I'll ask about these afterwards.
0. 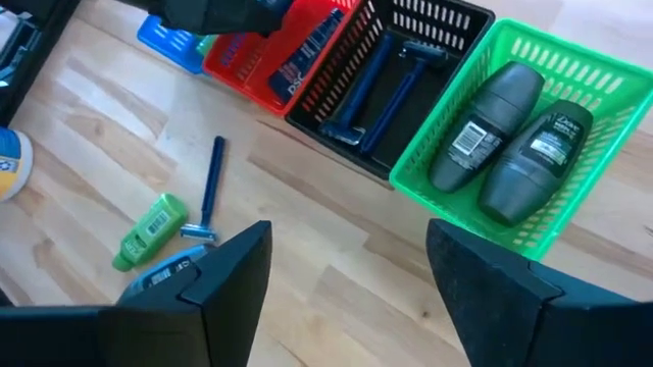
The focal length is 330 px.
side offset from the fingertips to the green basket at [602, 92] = right by 19.2 centimeters
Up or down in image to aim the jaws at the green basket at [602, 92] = up
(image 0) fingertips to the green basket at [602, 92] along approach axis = 15.3 centimeters
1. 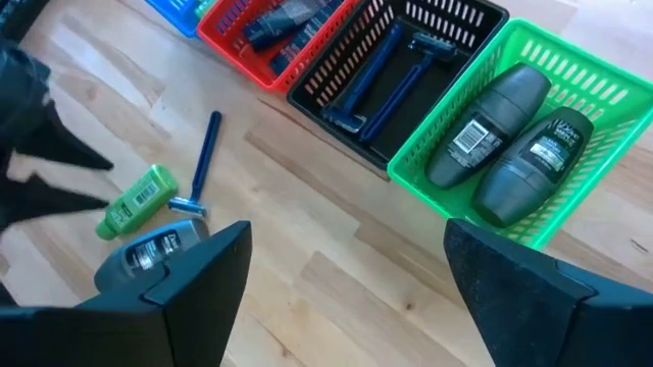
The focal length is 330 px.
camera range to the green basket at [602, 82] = 23.2 centimeters
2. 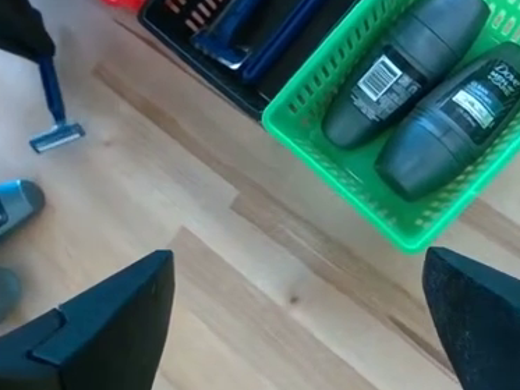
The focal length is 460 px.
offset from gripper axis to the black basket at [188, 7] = left by 6.4 centimeters and up by 6.8 centimeters
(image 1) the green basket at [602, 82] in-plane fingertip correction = right by 18.5 centimeters and up by 4.0 centimeters
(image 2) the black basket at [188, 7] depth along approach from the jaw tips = 23.3 centimeters
